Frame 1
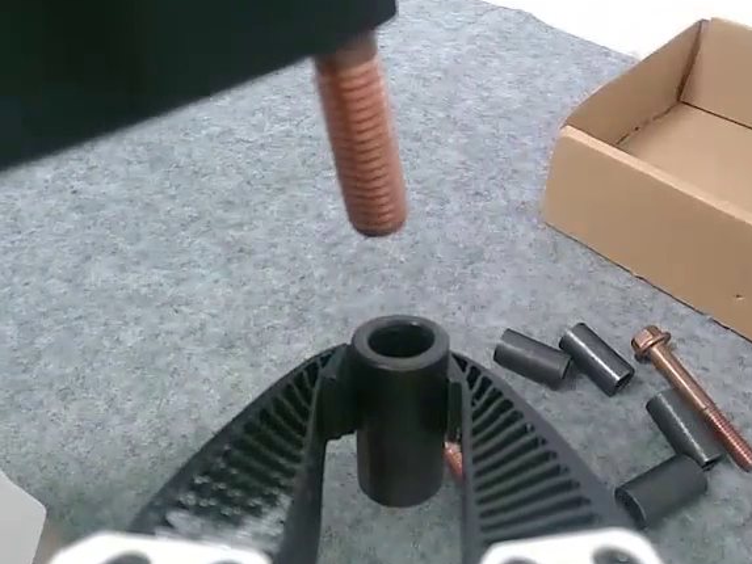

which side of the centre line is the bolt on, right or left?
Right.
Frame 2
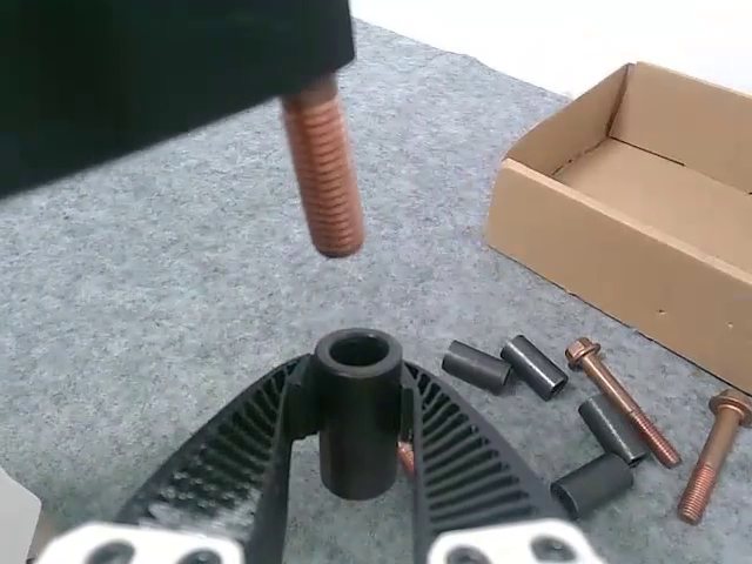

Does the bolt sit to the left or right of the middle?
Right.
